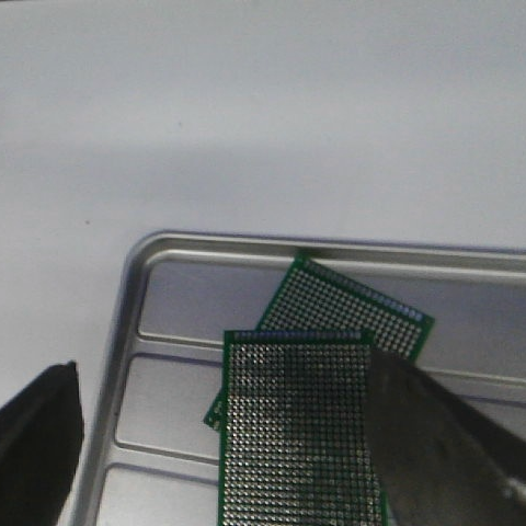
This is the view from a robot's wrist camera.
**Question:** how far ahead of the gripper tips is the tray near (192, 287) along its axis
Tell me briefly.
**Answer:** 12cm along the approach axis.

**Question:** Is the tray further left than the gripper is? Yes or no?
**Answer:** yes

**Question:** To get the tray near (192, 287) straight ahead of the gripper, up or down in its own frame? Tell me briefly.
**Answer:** Shift down.

